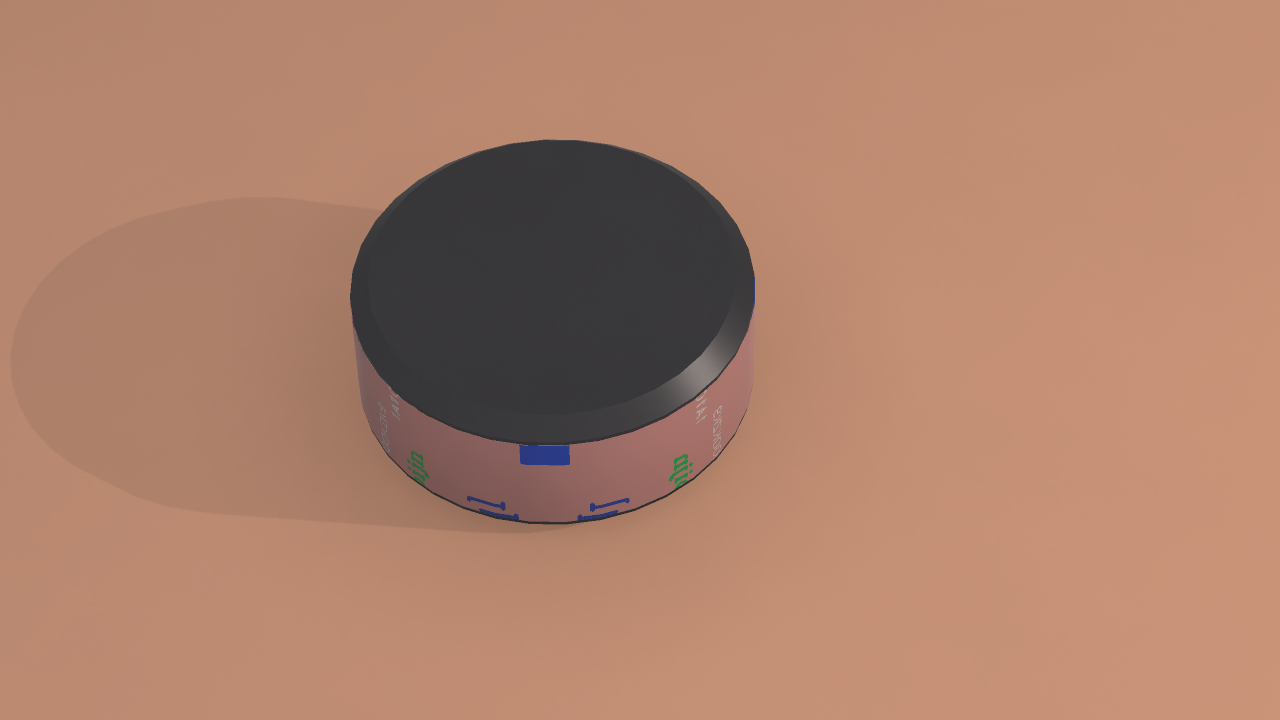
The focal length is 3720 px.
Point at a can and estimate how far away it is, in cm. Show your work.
Location: (554, 331)
Endpoints: (353, 332), (753, 332)
Span in pixels = 753 - 353 = 400 px
Actual span ≈ 8.3 cm
Distance from the camera = focal length × actual span / span in pixels = 3720 × 8.3 / 400 = 77.2 cm
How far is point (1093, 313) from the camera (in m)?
0.815
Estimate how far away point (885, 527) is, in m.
0.778
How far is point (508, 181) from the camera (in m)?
0.795
